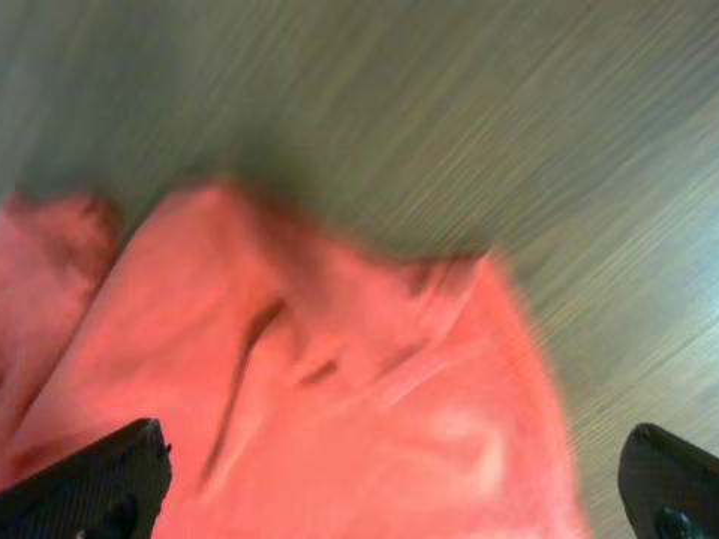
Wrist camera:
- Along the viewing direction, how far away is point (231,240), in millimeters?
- That's 286mm.
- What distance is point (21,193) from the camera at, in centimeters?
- 33.5cm or so.
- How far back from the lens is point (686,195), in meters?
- About 0.208m.
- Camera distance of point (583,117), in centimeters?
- Its depth is about 21.6cm.
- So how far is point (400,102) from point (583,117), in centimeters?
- 8.7cm or so.
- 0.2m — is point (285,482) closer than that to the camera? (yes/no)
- No.
